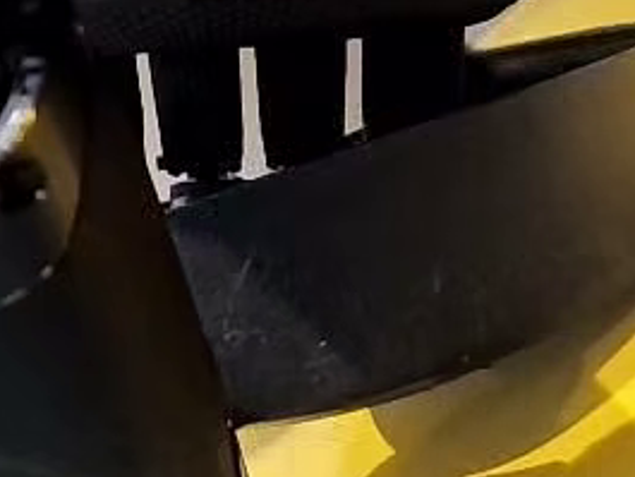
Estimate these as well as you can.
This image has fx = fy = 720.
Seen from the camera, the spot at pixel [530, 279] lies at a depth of 9.9 centimetres.
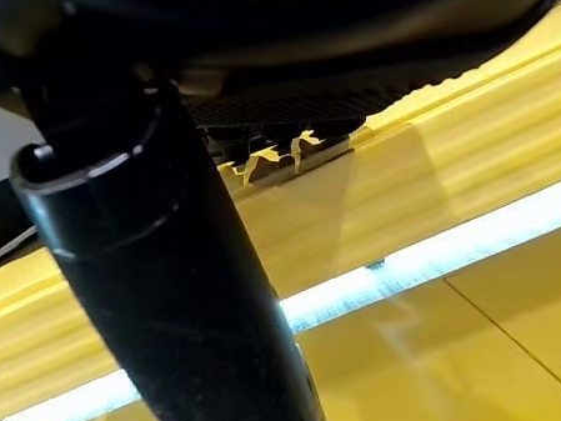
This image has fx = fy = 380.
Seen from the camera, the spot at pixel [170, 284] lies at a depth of 5.9 centimetres.
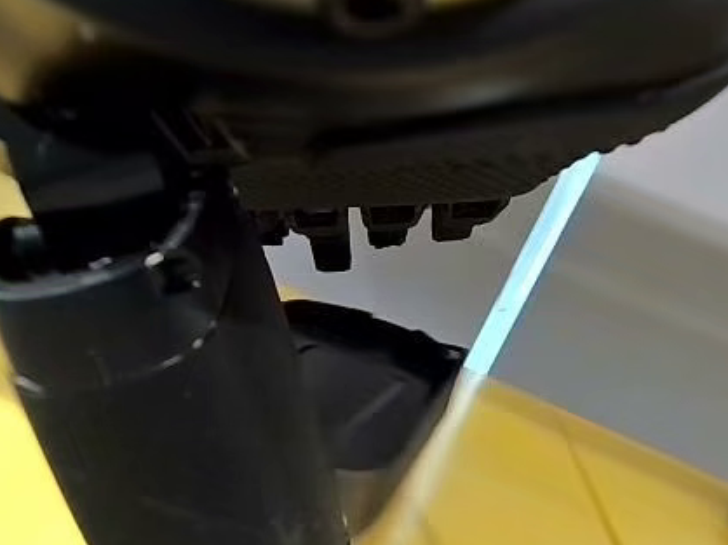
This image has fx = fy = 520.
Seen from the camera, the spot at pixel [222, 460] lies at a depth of 6.2 centimetres.
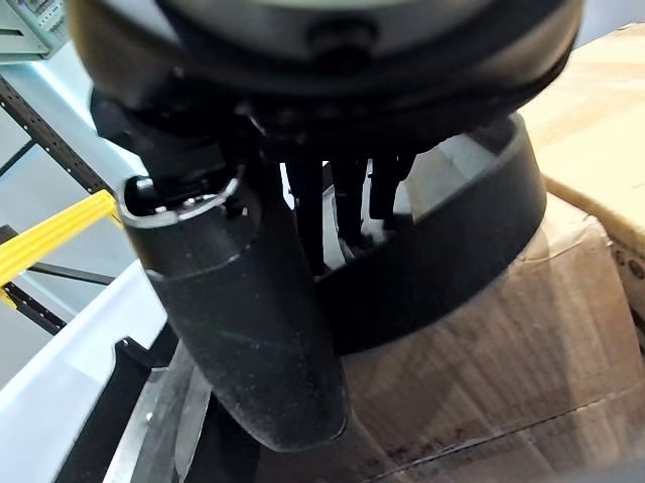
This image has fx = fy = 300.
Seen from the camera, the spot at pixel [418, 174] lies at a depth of 14.4 centimetres.
